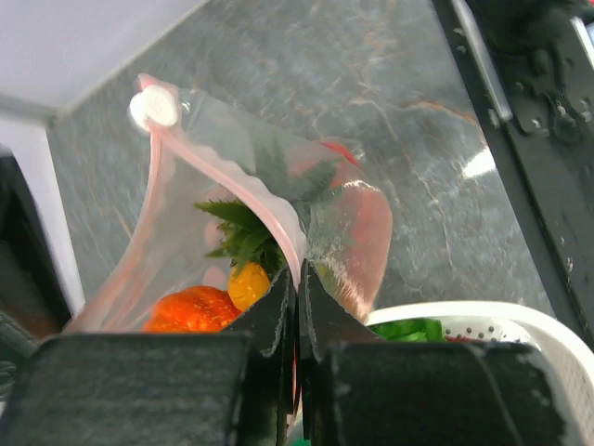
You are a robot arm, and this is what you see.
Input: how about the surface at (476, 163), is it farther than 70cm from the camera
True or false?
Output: False.
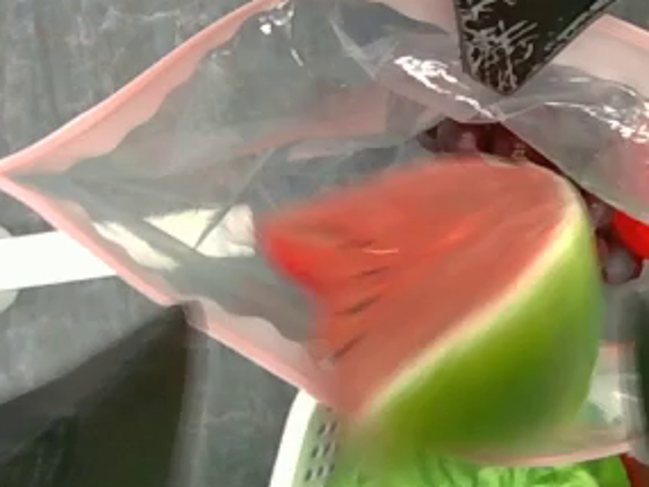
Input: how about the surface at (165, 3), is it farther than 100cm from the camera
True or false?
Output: False.
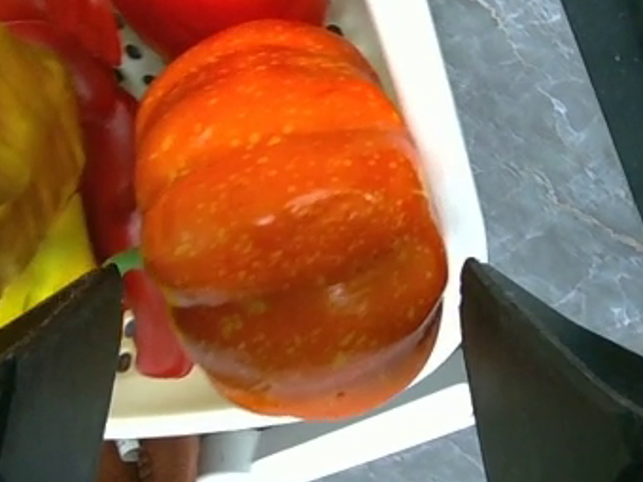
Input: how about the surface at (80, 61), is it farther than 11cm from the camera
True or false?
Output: True.
